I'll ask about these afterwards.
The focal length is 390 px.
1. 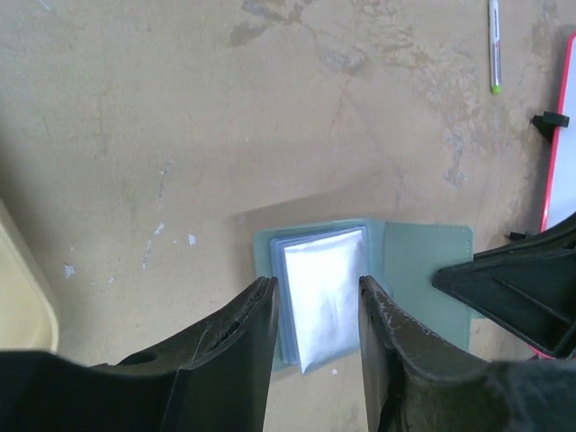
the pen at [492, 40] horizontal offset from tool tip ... right by 0.18 meters
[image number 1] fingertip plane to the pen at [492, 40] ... 0.36 meters
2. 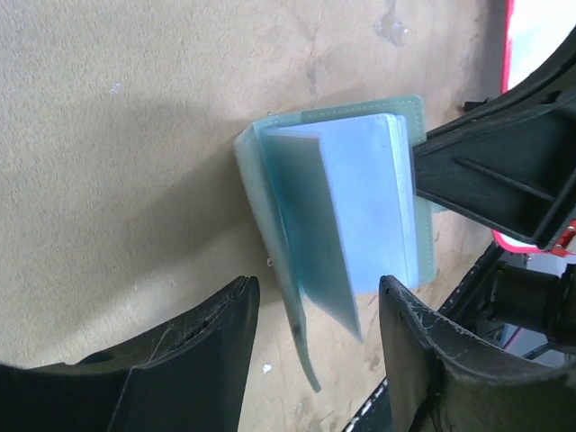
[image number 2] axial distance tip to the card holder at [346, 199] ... 0.04 meters
